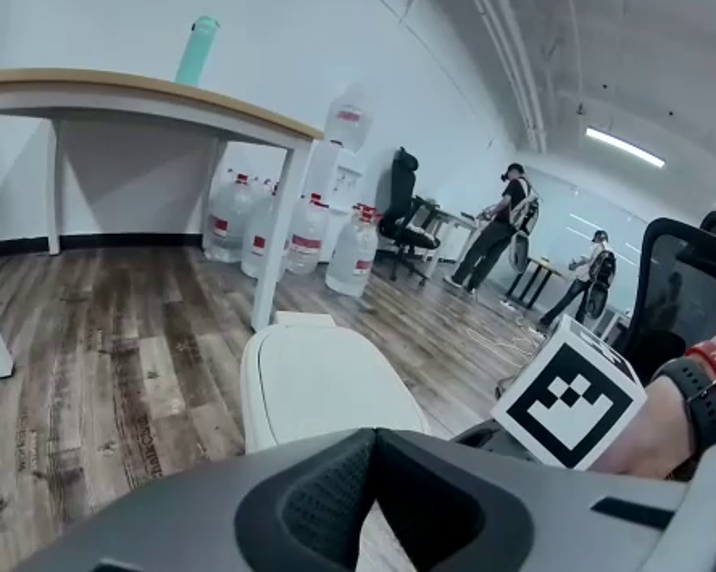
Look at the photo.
Tell me how far it is between point (368, 129) and point (379, 231). Give it in metres. -> 1.12 metres
How far off is point (379, 231) from whoever took this picture? Give it in metres. -> 2.72 metres
Quick one: point (486, 232) or point (202, 158), which is farther out from the camera? -> point (486, 232)
how far is it point (331, 131) to point (273, 352)
Give it in metres. -> 1.97 metres
For point (368, 129) and point (400, 413), whose distance to the camera is larger? -> point (368, 129)
For the log: distance between point (202, 158) and point (400, 413)? Give it in metres. -> 1.87 metres
farther from camera: point (331, 131) or point (273, 352)? -> point (331, 131)
